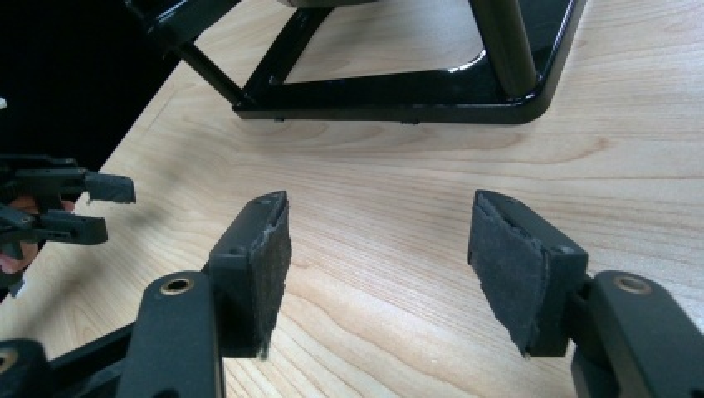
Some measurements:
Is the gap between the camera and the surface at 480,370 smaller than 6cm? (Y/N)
N
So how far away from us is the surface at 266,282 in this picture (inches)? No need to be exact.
~3in
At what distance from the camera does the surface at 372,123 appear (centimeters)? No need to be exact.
~23cm
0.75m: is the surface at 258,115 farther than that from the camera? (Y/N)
N
